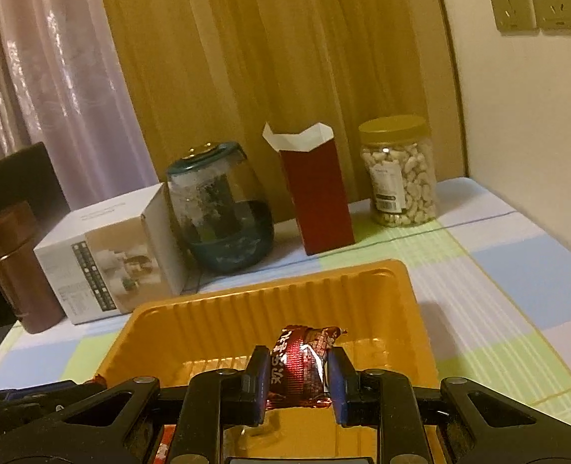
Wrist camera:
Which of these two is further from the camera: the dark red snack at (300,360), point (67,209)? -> point (67,209)
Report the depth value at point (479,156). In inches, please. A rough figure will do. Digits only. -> 21
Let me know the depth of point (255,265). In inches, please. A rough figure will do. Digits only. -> 20
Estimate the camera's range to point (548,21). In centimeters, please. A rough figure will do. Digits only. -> 27
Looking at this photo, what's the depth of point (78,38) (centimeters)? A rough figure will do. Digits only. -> 116
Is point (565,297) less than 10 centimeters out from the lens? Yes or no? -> No
